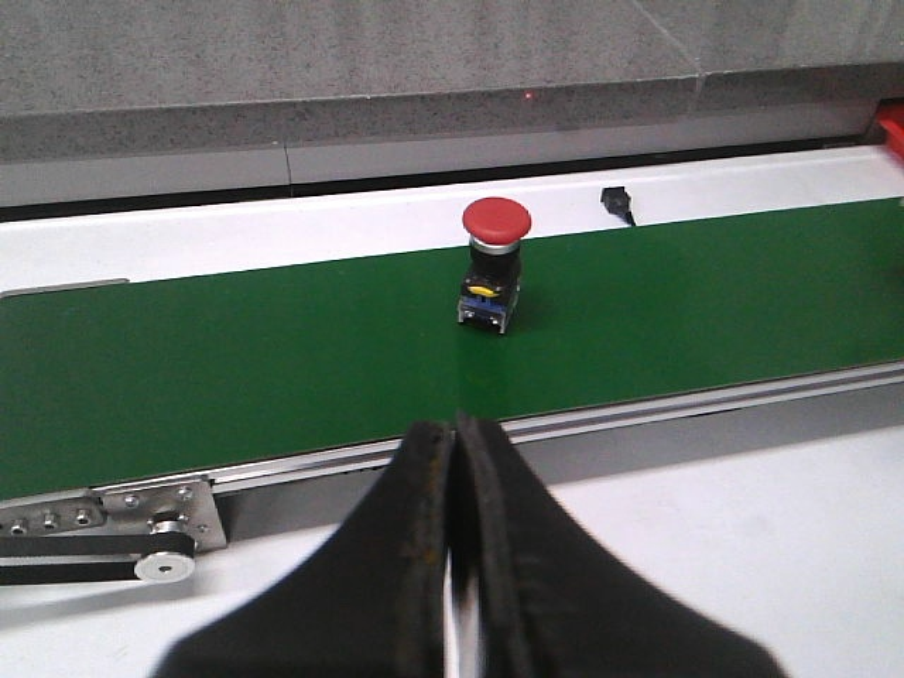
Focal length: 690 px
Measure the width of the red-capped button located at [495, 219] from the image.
3.5 cm
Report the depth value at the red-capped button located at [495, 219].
36.7 cm
